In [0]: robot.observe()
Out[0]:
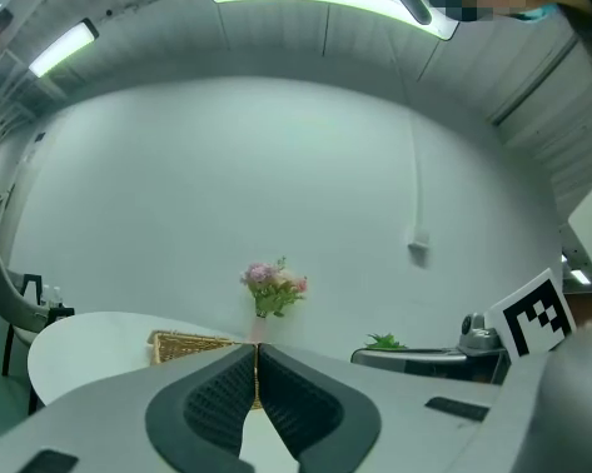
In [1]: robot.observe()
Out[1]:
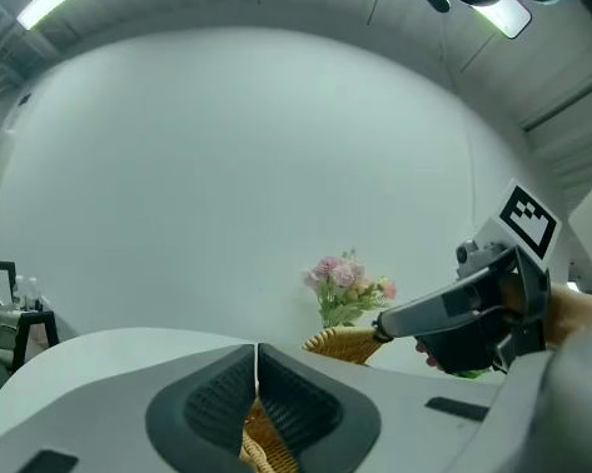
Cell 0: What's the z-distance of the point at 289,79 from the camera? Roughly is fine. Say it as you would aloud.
one thousand eighty-six millimetres
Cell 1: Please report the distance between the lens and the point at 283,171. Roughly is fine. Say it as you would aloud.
six hundred thirty-eight millimetres
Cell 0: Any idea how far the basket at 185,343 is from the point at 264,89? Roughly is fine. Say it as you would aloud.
one thousand three hundred seventy-seven millimetres
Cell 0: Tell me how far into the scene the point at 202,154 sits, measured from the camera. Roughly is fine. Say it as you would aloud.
eight hundred eighty-four millimetres
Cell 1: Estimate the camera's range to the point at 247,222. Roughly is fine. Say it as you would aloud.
five hundred ninety-four millimetres
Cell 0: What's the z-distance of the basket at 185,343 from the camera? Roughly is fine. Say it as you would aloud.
three hundred seventeen millimetres
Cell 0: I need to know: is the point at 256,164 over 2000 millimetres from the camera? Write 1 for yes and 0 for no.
0
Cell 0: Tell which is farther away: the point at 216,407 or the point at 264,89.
the point at 264,89
